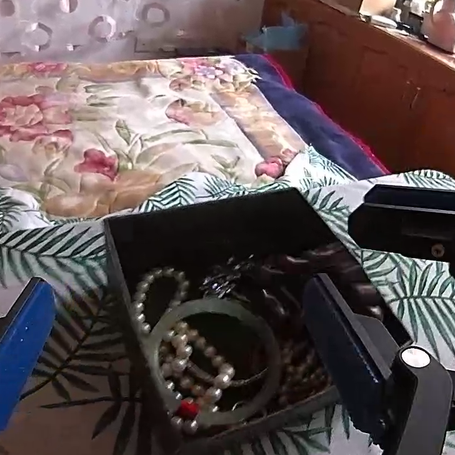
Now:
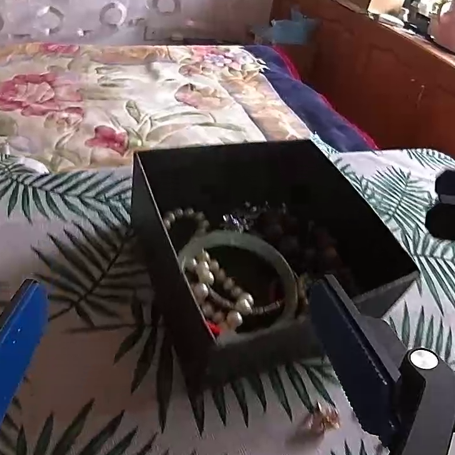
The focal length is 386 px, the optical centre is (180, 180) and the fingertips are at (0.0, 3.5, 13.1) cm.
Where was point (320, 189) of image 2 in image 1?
[306, 242]
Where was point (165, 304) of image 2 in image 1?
[141, 379]
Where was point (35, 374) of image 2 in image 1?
[15, 447]
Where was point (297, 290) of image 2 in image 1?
[280, 360]
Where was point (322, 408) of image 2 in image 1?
out of view
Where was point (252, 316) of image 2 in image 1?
[233, 389]
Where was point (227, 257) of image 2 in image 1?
[206, 324]
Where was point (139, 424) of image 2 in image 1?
out of view
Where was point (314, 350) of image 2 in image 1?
[298, 418]
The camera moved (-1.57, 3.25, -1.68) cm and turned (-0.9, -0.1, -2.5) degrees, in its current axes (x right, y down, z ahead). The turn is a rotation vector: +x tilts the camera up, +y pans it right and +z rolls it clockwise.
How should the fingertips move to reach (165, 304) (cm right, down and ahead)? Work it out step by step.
In image 1: (141, 379)
Lens distortion: too large to triangulate
Depth by eye ~ 19.1 cm
Right of the camera ~ -0.8 cm
Down from the camera ~ 6.4 cm
From the fingertips = (right, down, depth) - fingertips = (-0.8, 6.4, 19.1) - (0.0, 3.5, 13.1) = (-0.8, 2.9, 6.0) cm
Would closing now pinch that exact spot? no
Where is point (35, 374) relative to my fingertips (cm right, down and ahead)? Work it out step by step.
In image 1: (15, 447)
Lens distortion: too large to triangulate
Depth by eye ~ 16.2 cm
Right of the camera ~ -7.1 cm
Down from the camera ~ 9.5 cm
From the fingertips = (right, down, depth) - fingertips = (-7.1, 9.5, 16.2) - (0.0, 3.5, 13.1) = (-7.1, 6.0, 3.1) cm
Would closing now pinch that exact spot? no
